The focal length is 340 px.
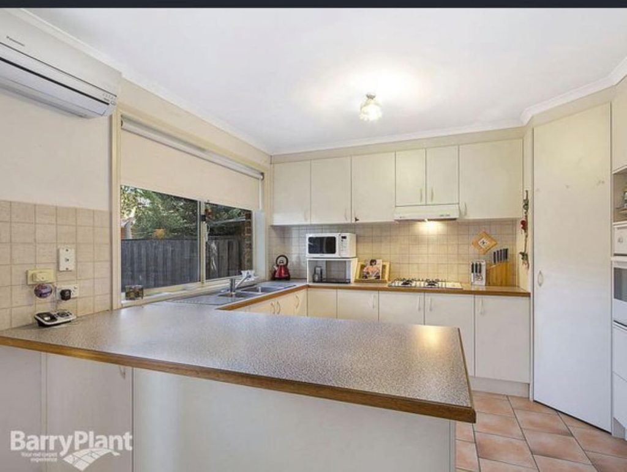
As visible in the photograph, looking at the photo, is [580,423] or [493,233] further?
[493,233]

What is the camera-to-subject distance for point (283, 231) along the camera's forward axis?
395 centimetres

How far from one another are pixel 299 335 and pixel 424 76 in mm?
1719

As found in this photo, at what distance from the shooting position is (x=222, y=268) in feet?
10.7

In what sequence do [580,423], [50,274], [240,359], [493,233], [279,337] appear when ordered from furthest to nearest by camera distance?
[493,233] → [580,423] → [50,274] → [279,337] → [240,359]

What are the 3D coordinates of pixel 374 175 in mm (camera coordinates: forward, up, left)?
(3369, 598, -605)

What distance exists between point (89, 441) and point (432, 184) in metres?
3.01

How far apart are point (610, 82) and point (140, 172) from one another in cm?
303

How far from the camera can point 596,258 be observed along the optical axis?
226 centimetres

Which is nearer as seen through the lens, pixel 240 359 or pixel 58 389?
pixel 240 359

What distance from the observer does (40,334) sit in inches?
56.6

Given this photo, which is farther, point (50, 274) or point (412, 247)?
point (412, 247)

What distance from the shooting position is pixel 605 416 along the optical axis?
7.27 ft

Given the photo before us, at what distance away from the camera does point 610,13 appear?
1.54 meters

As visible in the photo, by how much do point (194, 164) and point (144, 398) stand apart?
180cm

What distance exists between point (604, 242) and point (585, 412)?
3.82 feet

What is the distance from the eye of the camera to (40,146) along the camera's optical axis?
165 cm

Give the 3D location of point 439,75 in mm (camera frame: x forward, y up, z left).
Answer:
(2080, 985, -775)

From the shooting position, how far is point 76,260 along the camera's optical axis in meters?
1.79

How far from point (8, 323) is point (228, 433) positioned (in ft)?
3.80

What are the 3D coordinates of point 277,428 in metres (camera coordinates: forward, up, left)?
(1.11, -0.63, 0.12)

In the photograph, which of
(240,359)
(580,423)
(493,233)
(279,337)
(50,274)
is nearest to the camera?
(240,359)

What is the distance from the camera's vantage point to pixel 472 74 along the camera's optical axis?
6.81 feet
